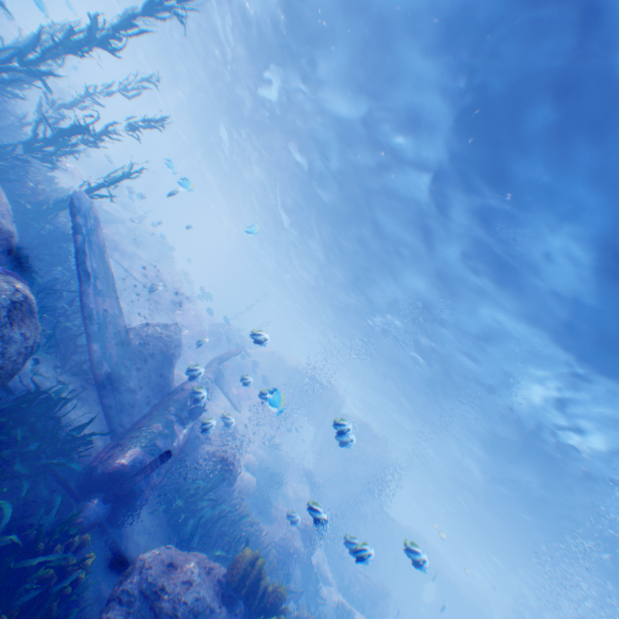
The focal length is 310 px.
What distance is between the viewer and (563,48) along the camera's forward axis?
21.6ft

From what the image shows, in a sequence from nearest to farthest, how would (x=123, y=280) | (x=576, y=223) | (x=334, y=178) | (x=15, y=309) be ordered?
(x=15, y=309) → (x=576, y=223) → (x=334, y=178) → (x=123, y=280)

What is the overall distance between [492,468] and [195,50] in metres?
36.5

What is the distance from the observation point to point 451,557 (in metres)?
53.6

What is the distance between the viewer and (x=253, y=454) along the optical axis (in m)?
18.8

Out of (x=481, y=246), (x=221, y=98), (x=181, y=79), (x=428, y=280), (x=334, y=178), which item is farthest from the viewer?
(x=181, y=79)

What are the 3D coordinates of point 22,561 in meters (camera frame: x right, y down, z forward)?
(-3.74, 3.29, 4.04)

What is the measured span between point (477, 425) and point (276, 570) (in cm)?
1442

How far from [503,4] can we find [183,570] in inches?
517

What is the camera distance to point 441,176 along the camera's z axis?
1101cm

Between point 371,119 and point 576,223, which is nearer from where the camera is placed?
point 576,223

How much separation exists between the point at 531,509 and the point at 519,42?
24.0 metres

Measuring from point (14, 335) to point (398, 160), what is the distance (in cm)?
1274

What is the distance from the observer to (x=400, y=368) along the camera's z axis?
2428 cm

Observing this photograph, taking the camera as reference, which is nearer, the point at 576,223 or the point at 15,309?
the point at 15,309

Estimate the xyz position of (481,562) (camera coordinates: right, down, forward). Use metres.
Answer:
(20.92, 30.82, 37.72)

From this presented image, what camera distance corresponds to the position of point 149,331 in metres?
10.6

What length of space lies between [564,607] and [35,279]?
3895 centimetres

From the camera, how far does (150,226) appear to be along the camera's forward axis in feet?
96.7

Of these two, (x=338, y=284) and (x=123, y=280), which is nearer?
(x=123, y=280)

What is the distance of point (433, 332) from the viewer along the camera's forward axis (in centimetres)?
1727

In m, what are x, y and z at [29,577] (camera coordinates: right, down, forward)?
(-3.80, 3.64, 4.20)

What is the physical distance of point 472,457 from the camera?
22453 mm
